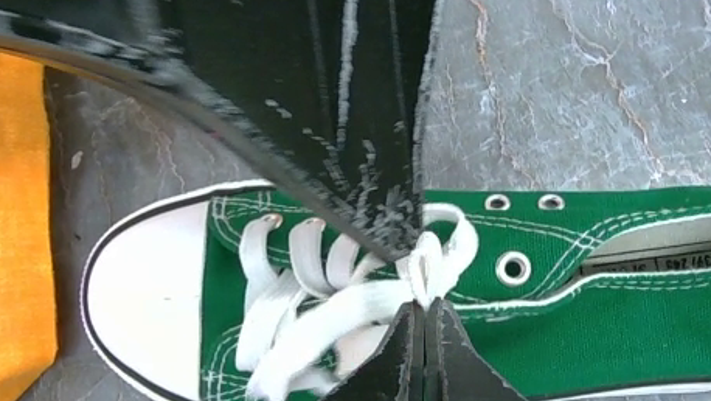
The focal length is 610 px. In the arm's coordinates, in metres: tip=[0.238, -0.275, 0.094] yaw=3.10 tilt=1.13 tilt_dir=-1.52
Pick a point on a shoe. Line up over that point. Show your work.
Shoe: pixel (227, 303)
Going straight down, the gripper lands at: (474, 342)
Offset right in the image ≈ -0.076 m
Offset up in the image ≈ 0.010 m
Image right, in the arm's axes = (cos(yaw), sin(yaw)) = (cos(3.10), sin(3.10)) = (-0.999, 0.042)
Image up, in the arm's axes = (-sin(yaw), cos(yaw)) = (-0.042, -0.999)
Move = offset right * image right + offset up * image up = -0.076 * (-0.999, 0.042) + 0.010 * (-0.042, -0.999) = (0.076, -0.013) m
New position = tip + move = (0.238, -0.275) + (0.076, -0.013) = (0.314, -0.288) m
Distance to move = sqrt(0.076^2 + (-0.013)^2) = 0.077 m
Lined up before moving (within 0.02 m)? 0.077 >= 0.02, so no
